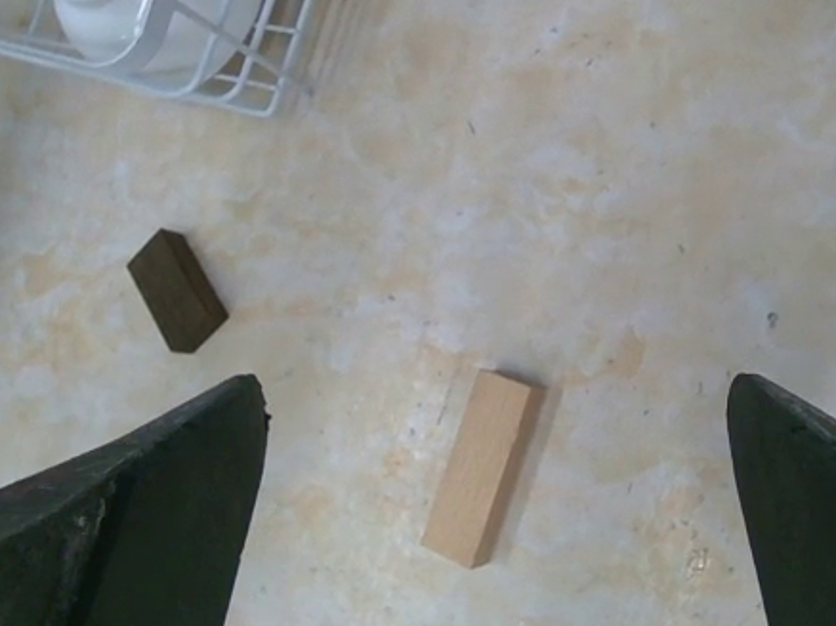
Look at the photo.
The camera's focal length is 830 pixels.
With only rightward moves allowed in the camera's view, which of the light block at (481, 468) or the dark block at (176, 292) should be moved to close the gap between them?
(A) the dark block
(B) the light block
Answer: A
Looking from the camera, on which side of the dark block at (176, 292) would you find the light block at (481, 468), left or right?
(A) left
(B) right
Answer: B
